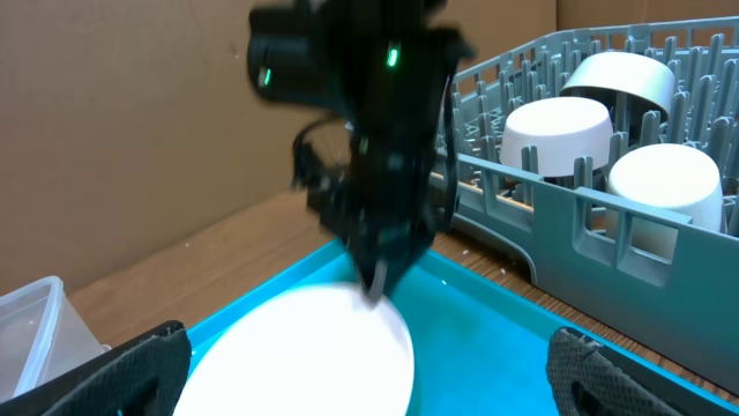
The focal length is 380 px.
> What's the z-distance of the grey rack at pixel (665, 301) from the camera in meters?
Roughly 0.235 metres.
> How far forward must the end effector still travel before its fingertips come level with the bowl at pixel (562, 125) in meters?
Roughly 0.294 metres ahead of the tips.
> Estimate the left/right move needed to align the gripper with the grey rack. (Unit: meters)
Approximately 0.187 metres right.
> What's the sideways correction so the jaws line up with the bowl at pixel (562, 125) in meters?
That's 0.188 metres right.
